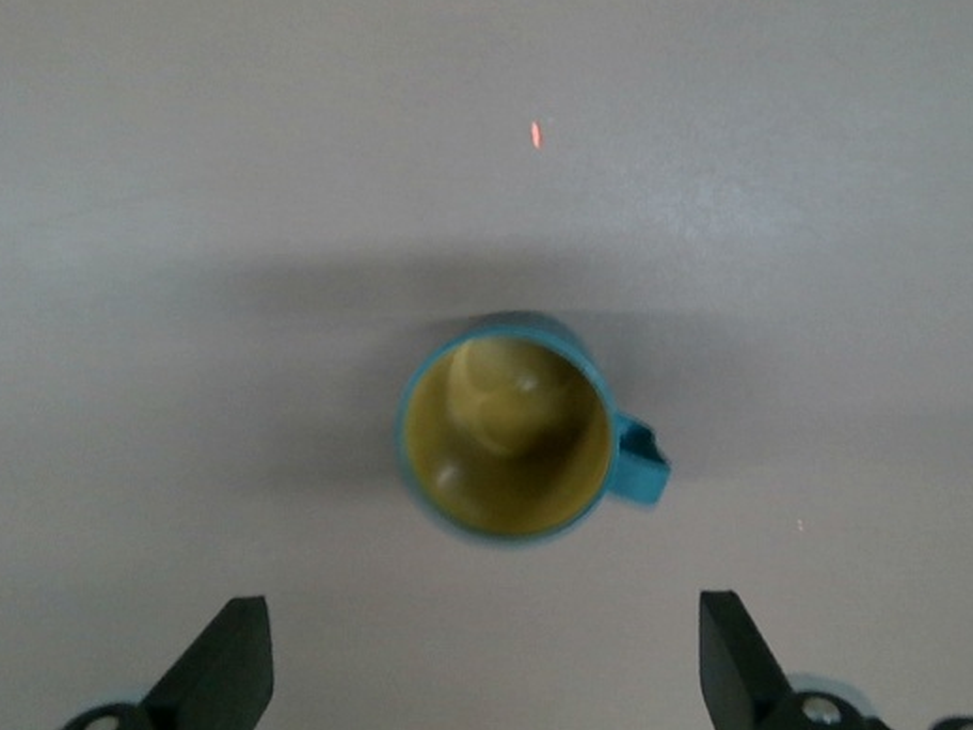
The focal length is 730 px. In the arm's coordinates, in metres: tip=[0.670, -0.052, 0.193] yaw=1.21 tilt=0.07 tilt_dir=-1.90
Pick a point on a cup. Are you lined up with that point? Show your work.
Cup: at (507, 433)
Spot straight below the gripper: (534, 416)
Gap right in the image ≈ -0.014 m
Gap up in the image ≈ -0.008 m
Image right, in the arm's axes = (cos(yaw), sin(yaw)) = (cos(1.21), sin(1.21)) = (0.353, 0.936)
Image up, in the arm's axes = (-sin(yaw), cos(yaw)) = (-0.936, 0.353)
Move = gap right · image right + gap up · image up = -0.014 · (0.353, 0.936) + (-0.008) · (-0.936, 0.353) = (0.003, -0.016) m
Target = tip + move = (0.670, -0.052) + (0.003, -0.016) = (0.673, -0.068) m
Length of the move = √(0.003² + (-0.016)²) = 0.016 m
Lined up (within 0.02 m)? 0.016 < 0.02, so yes
